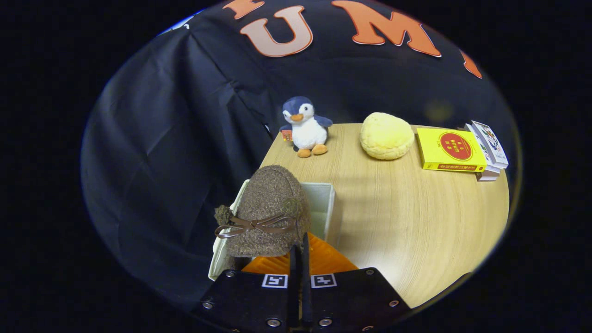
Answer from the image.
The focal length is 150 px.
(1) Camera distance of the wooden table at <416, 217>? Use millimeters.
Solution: 281
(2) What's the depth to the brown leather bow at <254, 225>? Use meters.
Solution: 0.129
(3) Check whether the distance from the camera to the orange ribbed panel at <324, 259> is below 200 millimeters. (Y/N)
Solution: Y.
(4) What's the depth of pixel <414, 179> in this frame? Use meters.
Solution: 0.342
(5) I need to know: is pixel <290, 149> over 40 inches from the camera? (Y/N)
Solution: N.
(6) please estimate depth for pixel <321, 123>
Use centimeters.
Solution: 45.9
